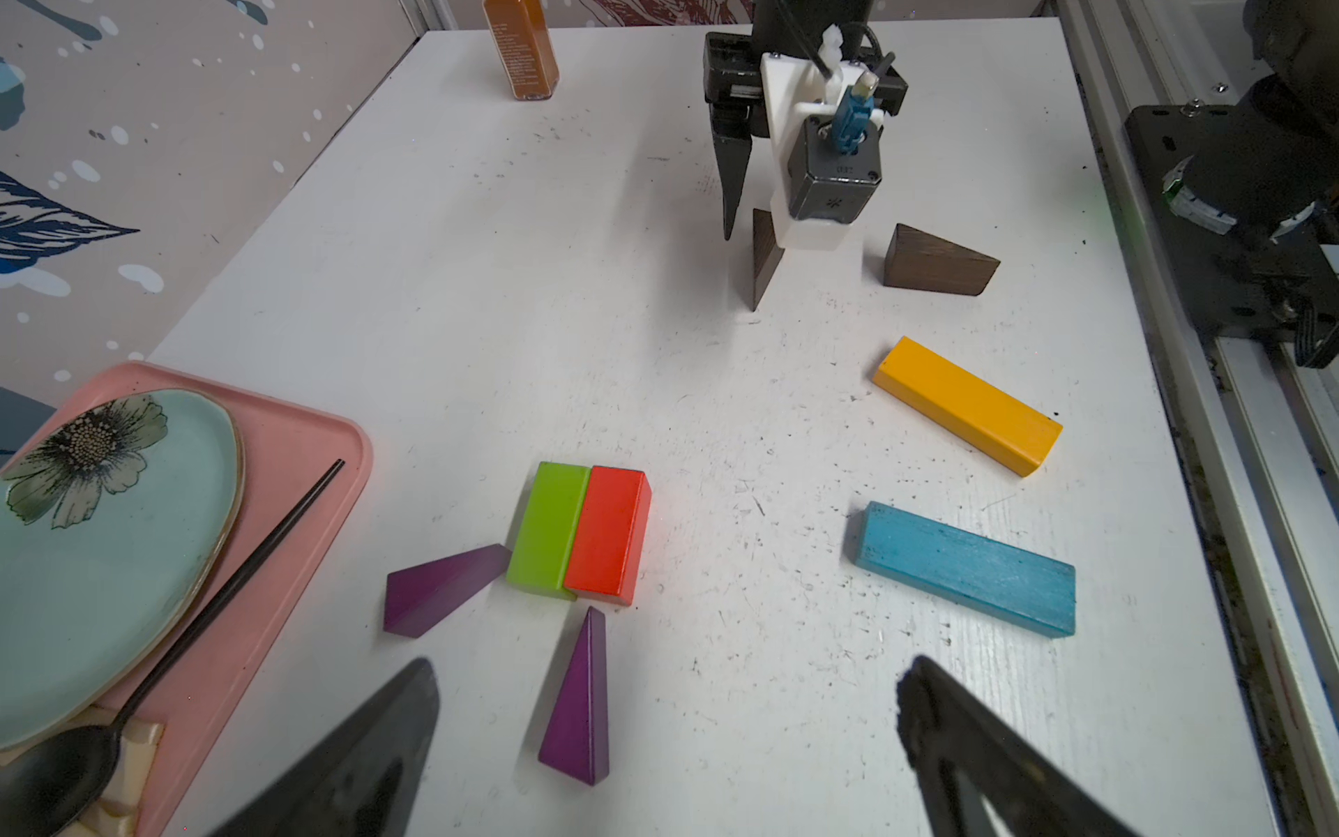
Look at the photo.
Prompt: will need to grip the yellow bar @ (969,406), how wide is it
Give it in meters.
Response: 0.033m

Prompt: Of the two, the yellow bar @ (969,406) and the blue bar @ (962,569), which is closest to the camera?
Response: the blue bar

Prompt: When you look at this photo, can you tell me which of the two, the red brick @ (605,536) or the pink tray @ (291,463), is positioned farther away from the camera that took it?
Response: the pink tray

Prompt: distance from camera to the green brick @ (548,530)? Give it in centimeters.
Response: 23.8cm

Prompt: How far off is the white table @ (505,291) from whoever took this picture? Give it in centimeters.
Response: 36.3cm

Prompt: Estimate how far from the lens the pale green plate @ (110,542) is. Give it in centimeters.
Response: 28.9cm

